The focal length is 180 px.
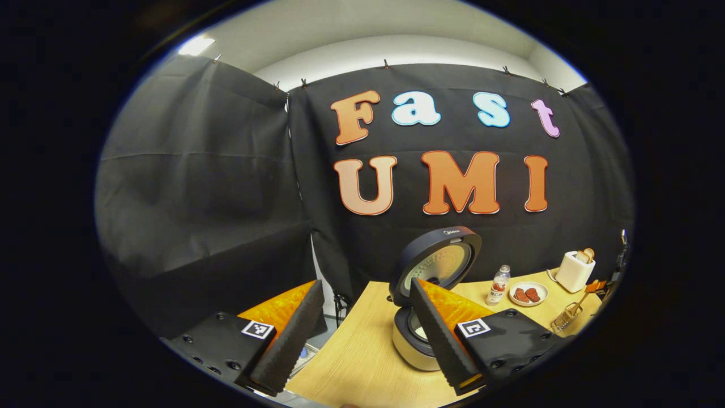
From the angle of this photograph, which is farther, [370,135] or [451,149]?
[370,135]

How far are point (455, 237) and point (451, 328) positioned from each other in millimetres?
279

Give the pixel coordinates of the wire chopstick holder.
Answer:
(565,318)

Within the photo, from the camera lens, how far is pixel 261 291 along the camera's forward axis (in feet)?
1.97

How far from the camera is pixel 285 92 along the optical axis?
2.924 feet

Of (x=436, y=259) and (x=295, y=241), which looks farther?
(x=295, y=241)

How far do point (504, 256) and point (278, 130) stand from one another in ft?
4.59

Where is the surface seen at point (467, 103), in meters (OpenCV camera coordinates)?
(0.501, -0.554, 0.631)

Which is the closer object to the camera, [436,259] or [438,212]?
[436,259]

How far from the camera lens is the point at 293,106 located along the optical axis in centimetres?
90.8

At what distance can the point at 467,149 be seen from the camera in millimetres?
669

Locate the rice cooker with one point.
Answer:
(410, 351)

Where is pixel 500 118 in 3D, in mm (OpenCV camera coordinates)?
(666, -475, 581)

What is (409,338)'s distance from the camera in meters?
0.28

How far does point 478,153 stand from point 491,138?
11.8cm

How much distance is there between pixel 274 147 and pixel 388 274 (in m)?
0.98

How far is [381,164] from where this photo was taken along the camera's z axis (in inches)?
31.74

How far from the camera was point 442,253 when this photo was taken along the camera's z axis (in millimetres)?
354

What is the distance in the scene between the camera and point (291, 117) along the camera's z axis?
91.8cm
